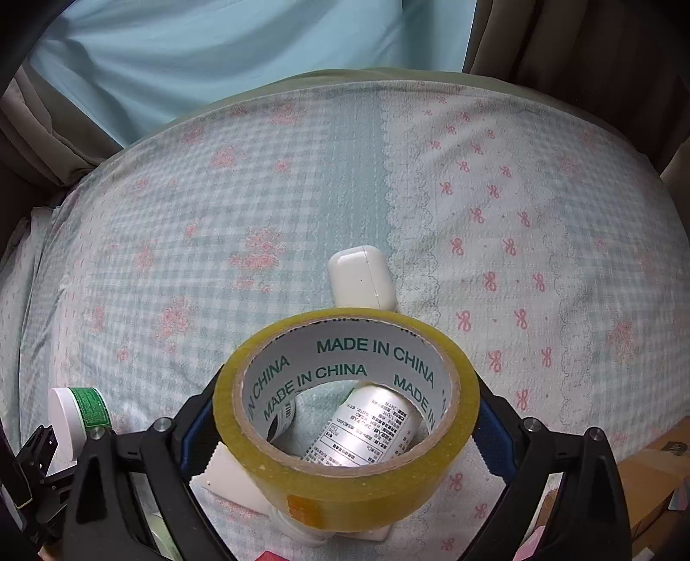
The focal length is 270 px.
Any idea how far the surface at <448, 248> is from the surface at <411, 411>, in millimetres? approx 125mm
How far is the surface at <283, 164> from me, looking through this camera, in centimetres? I'd say 25.2cm.
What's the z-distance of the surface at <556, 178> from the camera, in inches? About 7.7in from the camera.
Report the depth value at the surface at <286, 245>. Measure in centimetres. It's roughly 22.2cm from the lens.
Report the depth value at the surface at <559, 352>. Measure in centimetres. That's 15.1cm.
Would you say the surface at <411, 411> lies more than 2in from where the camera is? Yes.
